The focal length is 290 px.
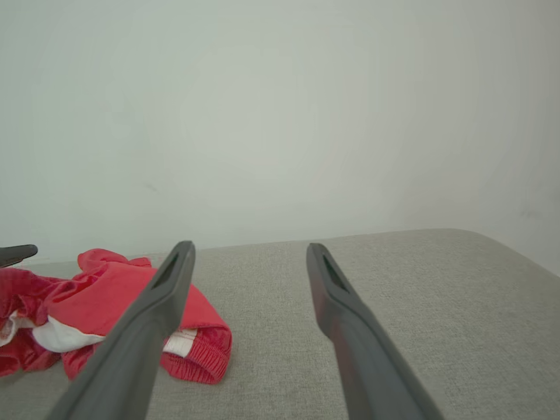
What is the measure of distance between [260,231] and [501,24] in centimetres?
62.7

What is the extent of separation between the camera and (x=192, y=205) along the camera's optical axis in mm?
643

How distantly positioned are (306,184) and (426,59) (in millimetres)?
331

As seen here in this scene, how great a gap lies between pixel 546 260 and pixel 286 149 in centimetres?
71.2

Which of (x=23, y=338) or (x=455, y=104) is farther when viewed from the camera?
(x=455, y=104)

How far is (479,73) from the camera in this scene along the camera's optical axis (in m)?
0.58

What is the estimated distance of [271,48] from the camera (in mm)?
546

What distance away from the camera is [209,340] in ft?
0.71

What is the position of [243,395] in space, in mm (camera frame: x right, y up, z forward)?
(-29, -144, 218)

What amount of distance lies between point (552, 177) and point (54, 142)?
110.4cm

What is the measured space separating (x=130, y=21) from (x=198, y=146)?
26.5 cm

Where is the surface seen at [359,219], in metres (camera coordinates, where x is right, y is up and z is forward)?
(0.179, -0.023, 0.678)

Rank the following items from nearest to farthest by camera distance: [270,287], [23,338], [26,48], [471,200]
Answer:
[23,338] < [270,287] < [26,48] < [471,200]

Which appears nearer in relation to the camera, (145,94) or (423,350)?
(423,350)

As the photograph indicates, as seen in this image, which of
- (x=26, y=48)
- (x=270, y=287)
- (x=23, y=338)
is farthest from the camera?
(x=26, y=48)

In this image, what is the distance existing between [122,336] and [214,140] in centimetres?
56.9

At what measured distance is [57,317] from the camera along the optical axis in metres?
0.22

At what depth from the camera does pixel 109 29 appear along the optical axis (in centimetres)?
51.5

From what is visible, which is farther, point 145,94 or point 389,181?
point 389,181

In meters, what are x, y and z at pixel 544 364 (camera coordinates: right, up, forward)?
(0.206, -0.121, 0.231)

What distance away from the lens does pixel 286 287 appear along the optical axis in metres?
0.34

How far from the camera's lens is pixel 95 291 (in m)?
0.23

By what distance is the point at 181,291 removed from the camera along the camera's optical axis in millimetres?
87
